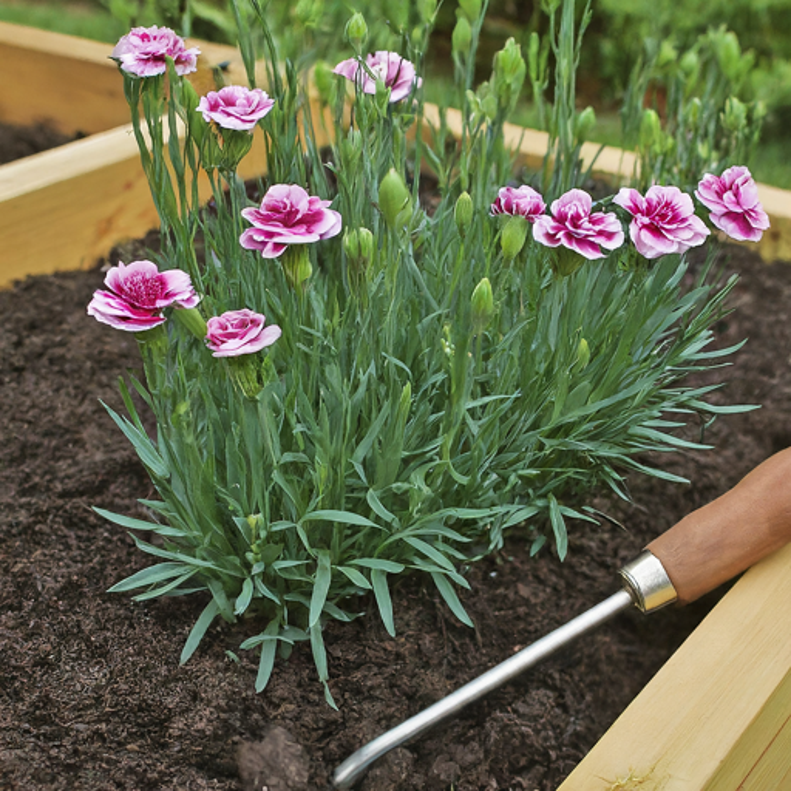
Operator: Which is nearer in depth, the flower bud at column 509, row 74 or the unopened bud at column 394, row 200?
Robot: the unopened bud
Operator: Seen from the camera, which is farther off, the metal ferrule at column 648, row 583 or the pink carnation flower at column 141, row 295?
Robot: the metal ferrule
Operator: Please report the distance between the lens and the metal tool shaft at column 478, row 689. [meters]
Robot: approximately 0.585 meters
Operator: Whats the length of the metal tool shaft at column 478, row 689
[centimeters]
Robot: approximately 16.1 centimeters
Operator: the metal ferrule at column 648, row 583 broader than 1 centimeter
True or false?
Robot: true
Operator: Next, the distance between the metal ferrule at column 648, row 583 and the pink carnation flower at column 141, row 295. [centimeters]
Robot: approximately 27.8 centimeters
